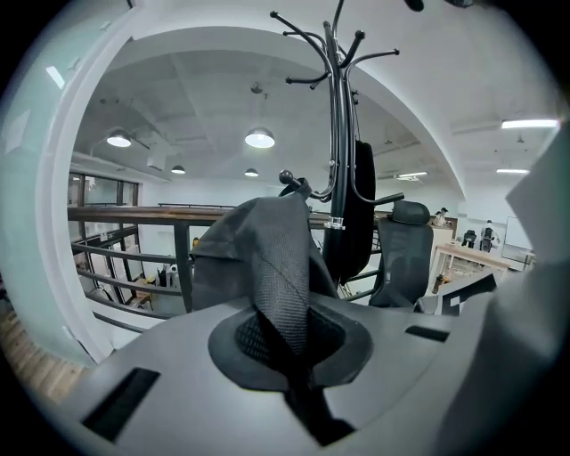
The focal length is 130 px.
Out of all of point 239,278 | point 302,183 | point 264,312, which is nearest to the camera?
point 264,312

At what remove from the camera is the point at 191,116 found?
228.5 cm

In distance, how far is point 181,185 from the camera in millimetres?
4321

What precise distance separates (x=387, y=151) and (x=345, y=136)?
499.3 centimetres

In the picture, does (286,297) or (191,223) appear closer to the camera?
(286,297)

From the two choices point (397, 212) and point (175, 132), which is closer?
point (397, 212)

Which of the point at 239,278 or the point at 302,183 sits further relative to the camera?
the point at 302,183

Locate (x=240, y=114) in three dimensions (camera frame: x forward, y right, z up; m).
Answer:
(2.494, -0.951, 2.551)

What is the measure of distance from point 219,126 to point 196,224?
370.2 centimetres

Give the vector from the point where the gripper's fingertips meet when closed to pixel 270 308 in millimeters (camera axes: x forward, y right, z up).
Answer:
(-29, -16, -2)

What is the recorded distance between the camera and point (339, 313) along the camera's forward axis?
67 millimetres

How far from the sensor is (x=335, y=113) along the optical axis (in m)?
0.230

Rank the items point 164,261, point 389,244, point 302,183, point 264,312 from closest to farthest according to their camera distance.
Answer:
point 264,312
point 302,183
point 164,261
point 389,244

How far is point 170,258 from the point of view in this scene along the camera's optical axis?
49.6cm

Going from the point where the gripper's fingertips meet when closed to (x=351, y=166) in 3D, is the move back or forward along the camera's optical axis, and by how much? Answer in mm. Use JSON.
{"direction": "forward", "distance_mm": 135}

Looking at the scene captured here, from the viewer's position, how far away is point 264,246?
0.103m

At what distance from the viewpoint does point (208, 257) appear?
123 mm

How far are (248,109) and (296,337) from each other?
11.664 ft

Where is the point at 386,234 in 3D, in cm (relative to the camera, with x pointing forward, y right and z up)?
(71.1, 63.9, -5.6)

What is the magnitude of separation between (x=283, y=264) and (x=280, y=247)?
0.013 m

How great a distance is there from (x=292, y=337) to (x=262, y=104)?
3.415 meters

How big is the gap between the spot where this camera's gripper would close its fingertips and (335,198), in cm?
21.0

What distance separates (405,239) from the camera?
0.698 m

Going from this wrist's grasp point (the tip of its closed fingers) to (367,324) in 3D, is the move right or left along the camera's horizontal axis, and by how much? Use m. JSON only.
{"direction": "right", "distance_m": 0.035}

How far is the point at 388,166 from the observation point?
4280 millimetres

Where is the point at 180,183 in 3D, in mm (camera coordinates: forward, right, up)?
(4296, -3895, 1627)
